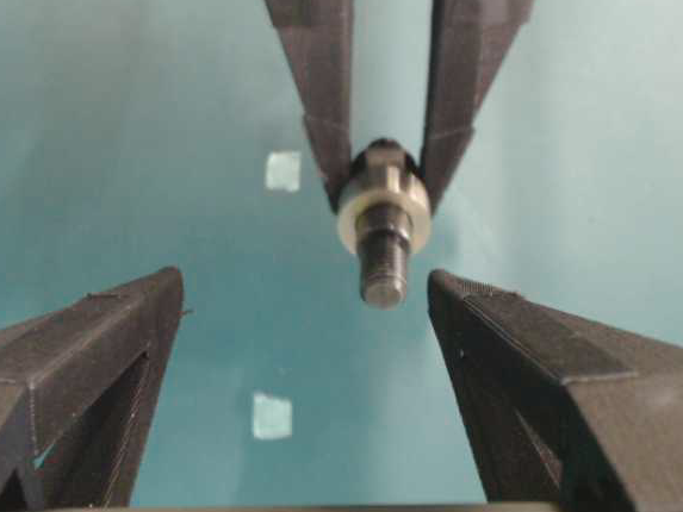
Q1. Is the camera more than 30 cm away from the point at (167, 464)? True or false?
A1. false

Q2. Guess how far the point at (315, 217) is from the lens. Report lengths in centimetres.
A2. 27

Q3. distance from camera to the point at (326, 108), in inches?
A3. 7

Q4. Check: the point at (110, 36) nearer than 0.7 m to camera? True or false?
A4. true

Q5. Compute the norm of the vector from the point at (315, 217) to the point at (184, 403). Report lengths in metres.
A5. 0.08

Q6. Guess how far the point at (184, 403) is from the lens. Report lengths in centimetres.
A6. 24

